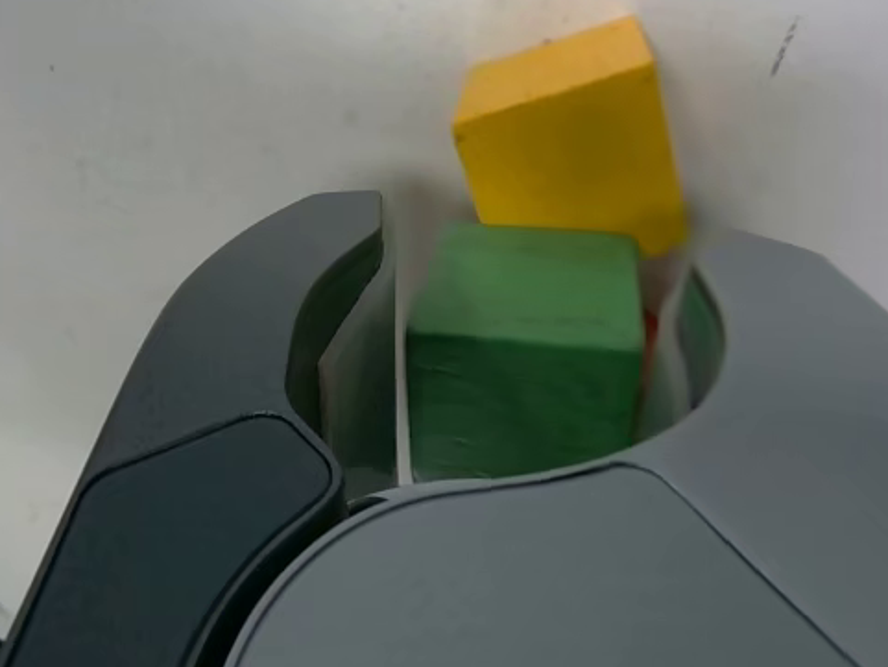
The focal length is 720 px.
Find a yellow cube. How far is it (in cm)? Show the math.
Position in the image: (564, 146)
Opposite edges: (465, 173), (668, 130)
Size in the image = √((668 - 465)² + (173 - 130)²) = 208 px
True size ≈ 4.0 cm
Distance from the camera = focal length · true size / size in the image = 720 · 4.0 / 208 = 13.8 cm
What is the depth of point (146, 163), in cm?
20.6
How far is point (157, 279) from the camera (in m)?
0.23
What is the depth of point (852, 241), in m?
0.18
